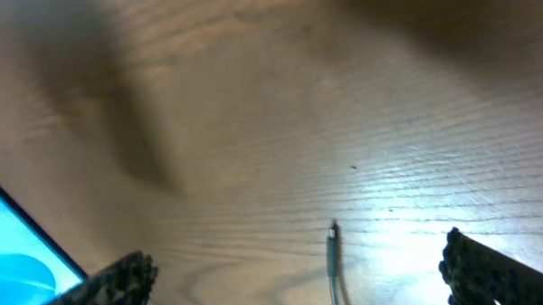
The left-right offset of the phone at (40,271) with respect to the end effector is 157 mm left.
In the wrist view, the vertical jog that puts the tool tip in line with the phone at (40,271) is 70 mm down.
In the gripper's forward direction, the gap from the tips to the phone at (40,271) measures 67 mm.
